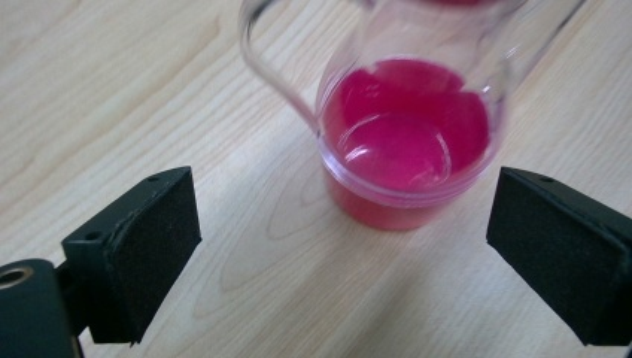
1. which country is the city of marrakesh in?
marrakesh is in morocco.
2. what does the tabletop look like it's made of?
light wood or wood-look laminate
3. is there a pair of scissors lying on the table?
no, there aren't any scissors in view.
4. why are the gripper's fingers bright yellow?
they aren't yellow, the gripper's fingers are black.
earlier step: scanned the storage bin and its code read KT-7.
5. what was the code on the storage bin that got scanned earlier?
the storage bin's code was KT-7.
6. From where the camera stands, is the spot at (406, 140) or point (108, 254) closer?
point (108, 254)
